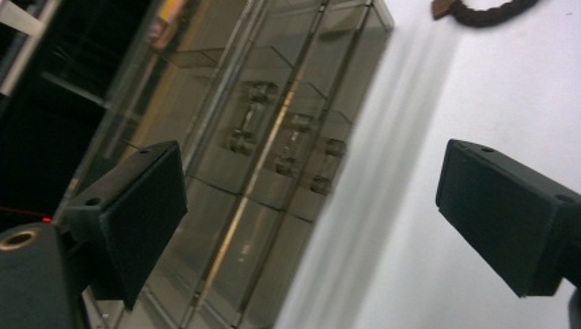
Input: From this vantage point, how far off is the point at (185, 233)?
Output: 13.1 cm
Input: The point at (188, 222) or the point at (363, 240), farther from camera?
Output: the point at (363, 240)
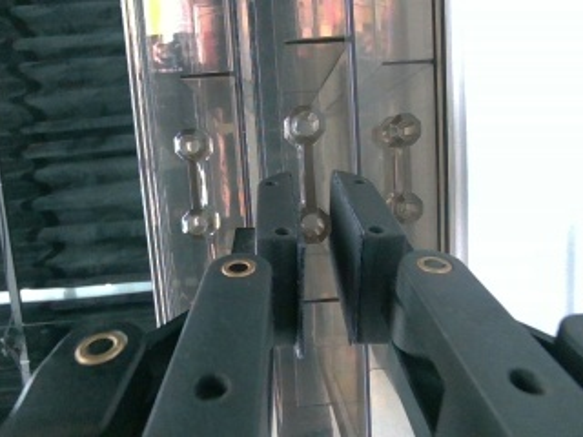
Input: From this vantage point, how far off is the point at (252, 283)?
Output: 6.9 cm
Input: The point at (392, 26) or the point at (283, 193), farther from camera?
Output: the point at (392, 26)
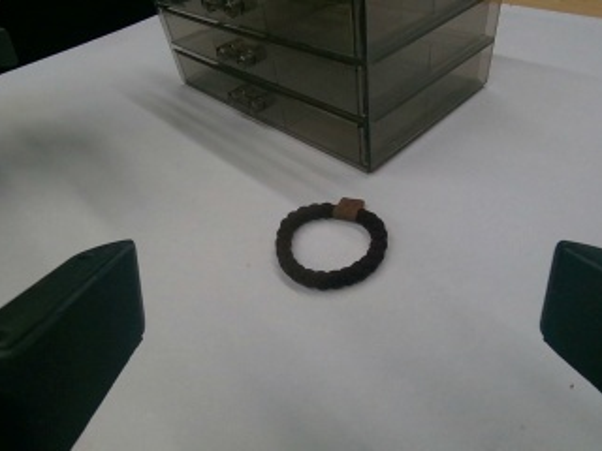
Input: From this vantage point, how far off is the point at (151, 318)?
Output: 20.3 cm
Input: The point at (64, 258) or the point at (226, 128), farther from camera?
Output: the point at (226, 128)
